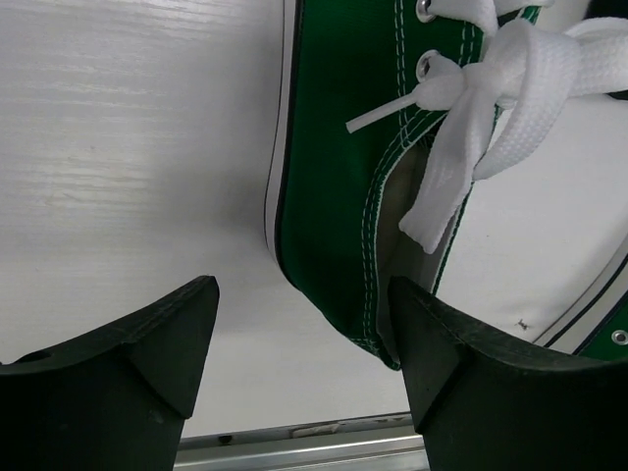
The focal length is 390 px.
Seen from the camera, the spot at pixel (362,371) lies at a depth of 0.244 m.
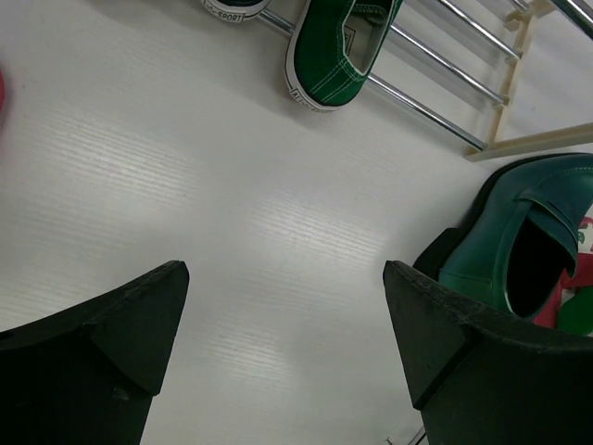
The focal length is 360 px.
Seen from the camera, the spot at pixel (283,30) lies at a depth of 0.331 m.
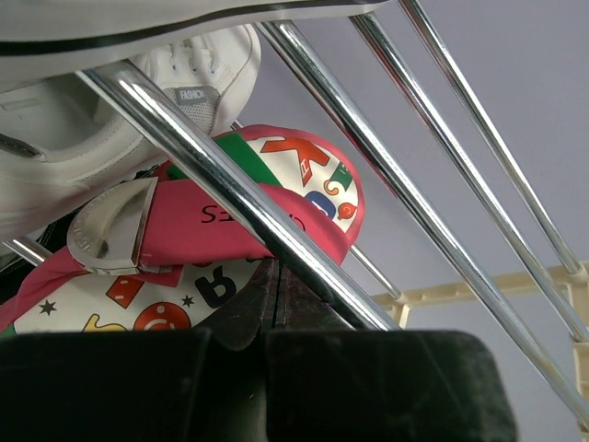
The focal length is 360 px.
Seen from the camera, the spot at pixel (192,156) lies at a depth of 0.085 m.
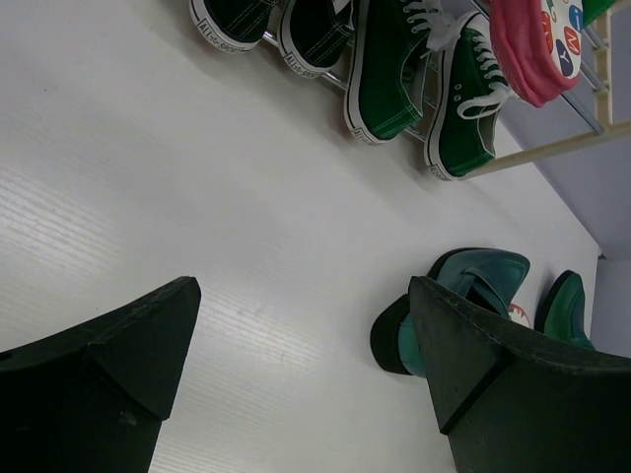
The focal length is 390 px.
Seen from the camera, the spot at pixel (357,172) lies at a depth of 0.457 m.
